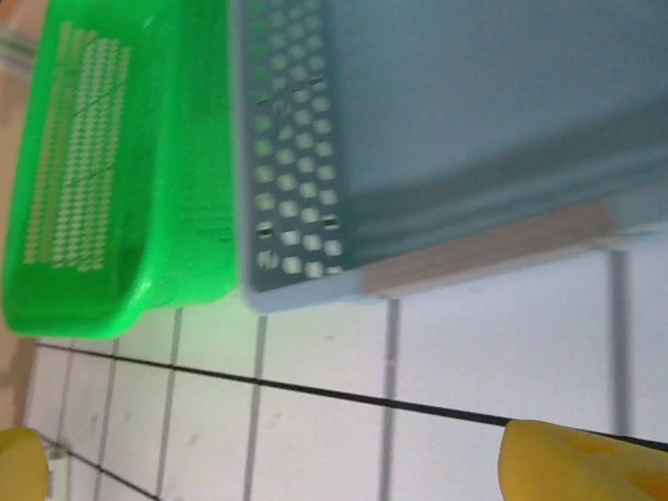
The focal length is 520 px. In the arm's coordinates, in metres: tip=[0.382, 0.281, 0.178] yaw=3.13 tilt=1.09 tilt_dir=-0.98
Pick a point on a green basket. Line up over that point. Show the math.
Green basket: pixel (120, 223)
Where the gripper would land: (582, 446)
Error right in the picture ≈ -0.358 m
Error up in the picture ≈ 0.211 m
Picture right, in the arm's axes = (cos(yaw), sin(yaw)) = (cos(3.13), sin(3.13)) = (-1.000, 0.012)
Picture up, in the arm's axes = (-sin(yaw), cos(yaw)) = (-0.012, -1.000)
Move = error right × picture right + error up × picture up = -0.358 × (-1.000, 0.012) + 0.211 × (-0.012, -1.000) = (0.355, -0.215) m
New position = tip + move = (0.382, 0.281) + (0.355, -0.215) = (0.737, 0.066) m
Distance to move = √(0.355² + (-0.215)²) = 0.415 m
Lined up already (within 0.02 m)? 0.415 ≥ 0.02, so no
